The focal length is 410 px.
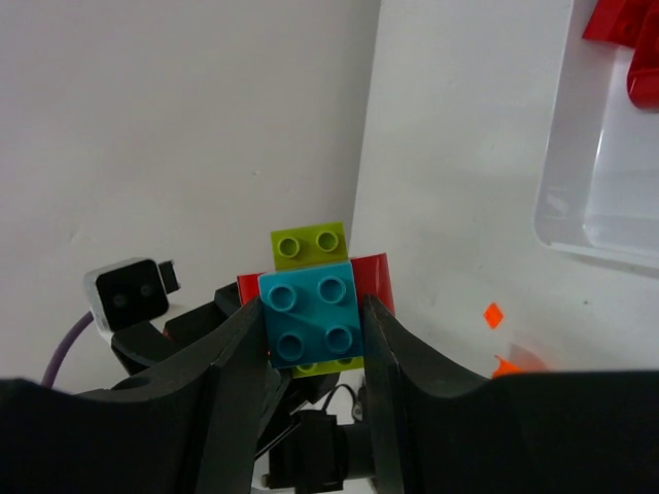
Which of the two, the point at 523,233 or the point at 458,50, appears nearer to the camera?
the point at 523,233

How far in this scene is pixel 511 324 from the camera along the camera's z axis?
1.074ft

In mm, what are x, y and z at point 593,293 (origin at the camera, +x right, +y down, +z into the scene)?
(169, 28, 260)

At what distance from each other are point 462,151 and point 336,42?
0.42 metres

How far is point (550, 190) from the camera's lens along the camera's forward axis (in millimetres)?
256

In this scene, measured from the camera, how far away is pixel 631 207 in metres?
0.24

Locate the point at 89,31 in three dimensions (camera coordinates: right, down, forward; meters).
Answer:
(-0.358, -0.323, 0.594)

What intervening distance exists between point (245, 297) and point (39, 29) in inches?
26.03

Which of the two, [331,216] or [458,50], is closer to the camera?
[458,50]

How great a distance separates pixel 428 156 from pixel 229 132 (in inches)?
14.36

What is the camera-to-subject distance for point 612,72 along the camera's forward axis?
253mm

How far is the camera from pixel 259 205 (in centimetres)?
71.9

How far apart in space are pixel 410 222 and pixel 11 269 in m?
0.60

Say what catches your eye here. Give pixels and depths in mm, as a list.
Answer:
- teal brick (311,314): 136 mm

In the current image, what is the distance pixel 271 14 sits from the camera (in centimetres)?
66.6

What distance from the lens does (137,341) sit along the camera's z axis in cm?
23.0

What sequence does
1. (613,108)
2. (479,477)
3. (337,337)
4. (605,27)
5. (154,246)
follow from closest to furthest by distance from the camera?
(479,477), (337,337), (605,27), (613,108), (154,246)

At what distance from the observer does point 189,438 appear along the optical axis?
0.06 meters
